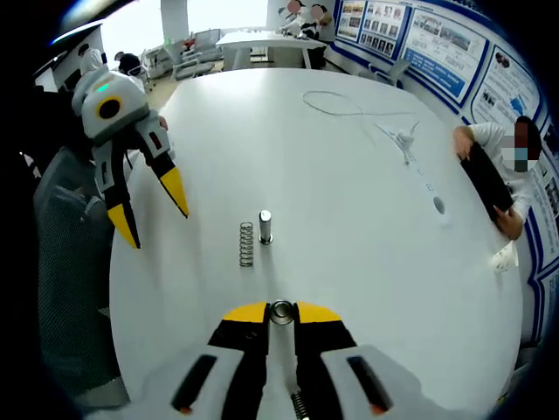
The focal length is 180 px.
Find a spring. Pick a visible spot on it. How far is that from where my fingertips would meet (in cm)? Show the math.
Where the fingertips would meet: pixel (288, 300), depth ≈ 12.5 cm
Spring: pixel (245, 232), depth ≈ 22.1 cm
Forward = object depth - fingertip depth = 22.1 - 12.5 = 9.6 cm
Right of the fingertips ≈ -4.9 cm
Down from the fingertips ≈ -4.2 cm
Straight-line distance = sqrt(forward^2 + right^2 + down^2) = sqrt(9.6^2 + (-4.9)^2 + (-4.2)^2) = 11.6 cm
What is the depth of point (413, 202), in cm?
27.2
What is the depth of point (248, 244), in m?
0.22
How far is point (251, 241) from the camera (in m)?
0.22
